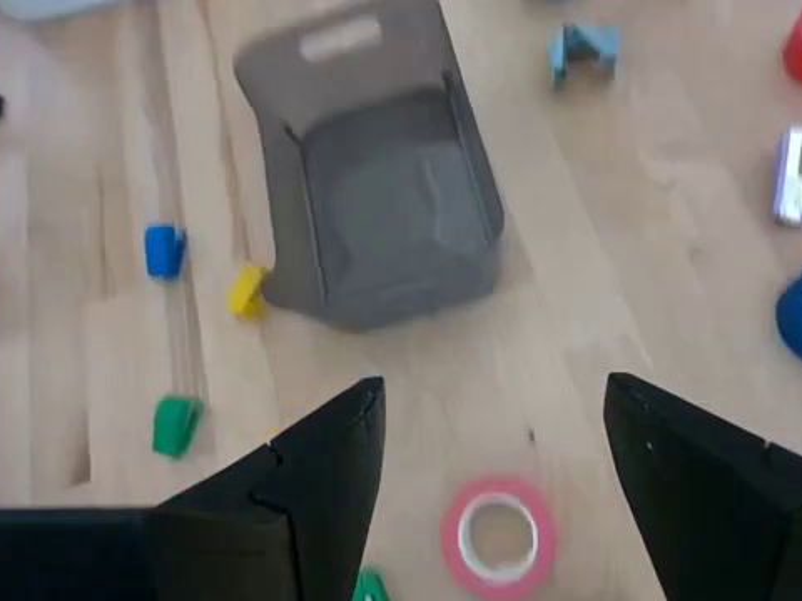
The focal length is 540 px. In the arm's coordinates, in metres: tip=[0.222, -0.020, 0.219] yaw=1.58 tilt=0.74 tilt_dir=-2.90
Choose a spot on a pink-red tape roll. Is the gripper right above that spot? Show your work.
Pink-red tape roll: pixel (497, 489)
Going straight down, the gripper lands at: (540, 468)
Error right in the picture: about -0.023 m
Error up in the picture: about -0.013 m
Picture right, in the arm's axes = (cos(yaw), sin(yaw)) = (cos(1.58), sin(1.58)) = (-0.009, 1.000)
Picture up, in the arm's axes = (-sin(yaw), cos(yaw)) = (-1.000, -0.009)
Move = error right * picture right + error up * picture up = -0.023 * (-0.009, 1.000) + (-0.013) * (-1.000, -0.009) = (0.013, -0.023) m
Target = tip + move = (0.222, -0.020) + (0.013, -0.023) = (0.235, -0.043) m
Length of the move = sqrt(0.013^2 + (-0.023)^2) = 0.026 m
Lined up (within 0.02 m)? 0.026 >= 0.02, so no
